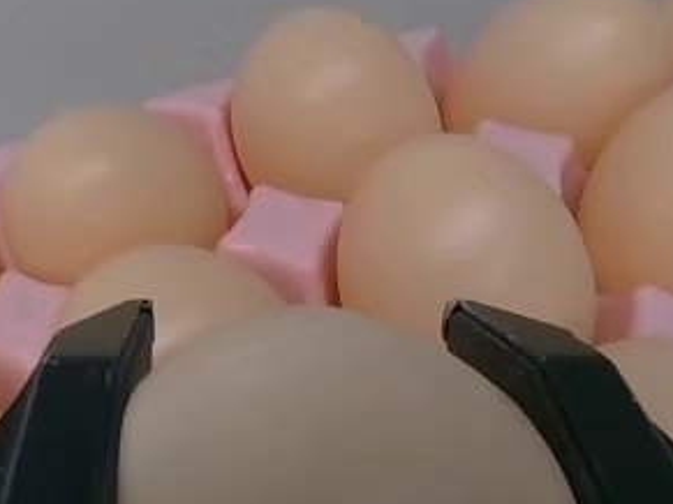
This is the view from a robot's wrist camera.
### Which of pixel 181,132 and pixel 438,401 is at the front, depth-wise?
Pixel 438,401

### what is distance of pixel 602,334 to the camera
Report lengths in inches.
5.8 inches

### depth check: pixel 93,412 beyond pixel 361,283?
No

